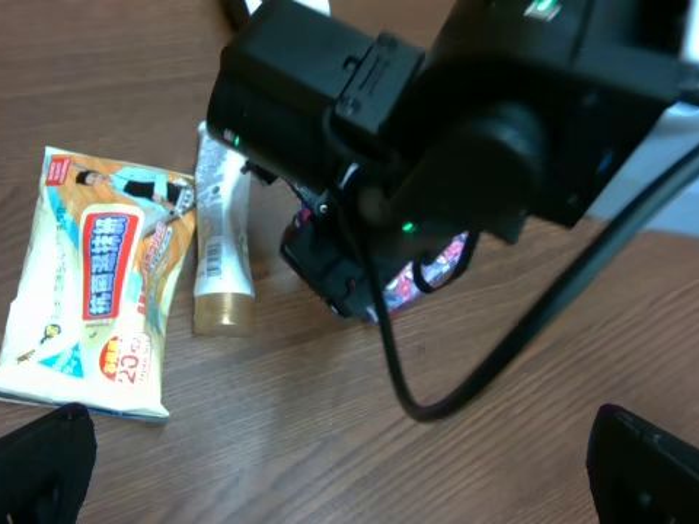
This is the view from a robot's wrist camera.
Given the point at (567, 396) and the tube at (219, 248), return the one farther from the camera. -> Comparing the tube at (219, 248) and the point at (567, 396), the more distant object is the point at (567, 396).
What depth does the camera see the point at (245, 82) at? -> The estimated depth of the point at (245, 82) from the camera is 0.193 m.
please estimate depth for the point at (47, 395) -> The distance from the camera to the point at (47, 395) comes out to 0.309 m.
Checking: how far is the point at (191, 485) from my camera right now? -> The point at (191, 485) lies at roughly 0.346 m from the camera.
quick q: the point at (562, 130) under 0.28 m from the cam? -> yes
